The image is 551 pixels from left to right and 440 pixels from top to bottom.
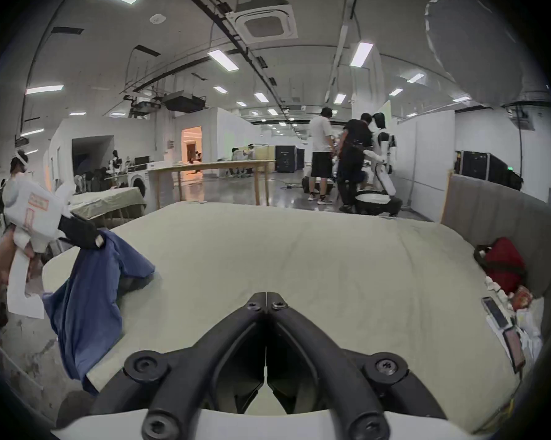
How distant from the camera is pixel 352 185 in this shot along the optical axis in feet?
7.97

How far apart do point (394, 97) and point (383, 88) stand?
211.4cm

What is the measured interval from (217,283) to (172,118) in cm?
864.8

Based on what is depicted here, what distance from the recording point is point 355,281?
42.4 cm

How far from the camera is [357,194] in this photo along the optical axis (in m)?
2.43

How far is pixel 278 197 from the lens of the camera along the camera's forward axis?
11.615ft

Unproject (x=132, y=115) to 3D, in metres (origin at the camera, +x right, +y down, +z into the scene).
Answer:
(-5.793, -4.333, 4.674)

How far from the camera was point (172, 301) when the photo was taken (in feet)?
1.09

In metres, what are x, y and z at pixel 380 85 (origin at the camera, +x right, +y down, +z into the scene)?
(3.506, -4.388, 3.964)

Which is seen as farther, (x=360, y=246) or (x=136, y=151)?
(x=136, y=151)

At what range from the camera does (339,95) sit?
210.74 inches

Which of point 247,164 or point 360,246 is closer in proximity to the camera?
point 360,246

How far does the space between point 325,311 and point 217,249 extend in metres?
0.41

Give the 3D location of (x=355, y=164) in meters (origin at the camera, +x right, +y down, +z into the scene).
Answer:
(1.137, -0.784, 2.252)

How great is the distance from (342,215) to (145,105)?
26.291ft

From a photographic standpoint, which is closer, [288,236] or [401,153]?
[288,236]

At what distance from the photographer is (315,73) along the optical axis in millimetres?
5419

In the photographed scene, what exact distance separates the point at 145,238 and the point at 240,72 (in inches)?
299.28

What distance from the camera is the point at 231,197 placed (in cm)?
371.8

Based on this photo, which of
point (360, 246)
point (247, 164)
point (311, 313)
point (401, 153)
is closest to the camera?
point (311, 313)

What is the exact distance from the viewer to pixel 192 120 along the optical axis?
20.506 feet

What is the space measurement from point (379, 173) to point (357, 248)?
2.11 metres

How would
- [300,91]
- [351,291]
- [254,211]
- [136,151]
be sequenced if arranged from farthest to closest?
[300,91] → [136,151] → [254,211] → [351,291]
